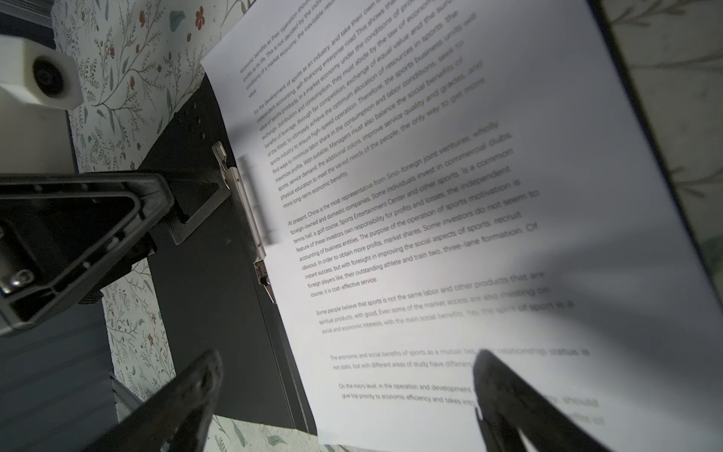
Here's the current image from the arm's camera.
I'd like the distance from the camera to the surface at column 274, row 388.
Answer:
approx. 22.9cm
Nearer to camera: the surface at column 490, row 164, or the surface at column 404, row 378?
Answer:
the surface at column 490, row 164
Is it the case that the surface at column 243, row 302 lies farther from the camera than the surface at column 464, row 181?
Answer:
yes
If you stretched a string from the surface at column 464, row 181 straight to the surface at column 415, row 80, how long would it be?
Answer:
approx. 5.6cm
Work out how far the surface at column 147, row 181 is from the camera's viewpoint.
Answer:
approx. 12.1cm
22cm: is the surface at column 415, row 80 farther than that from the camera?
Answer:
no
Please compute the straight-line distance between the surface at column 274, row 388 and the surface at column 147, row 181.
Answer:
approx. 19.5cm
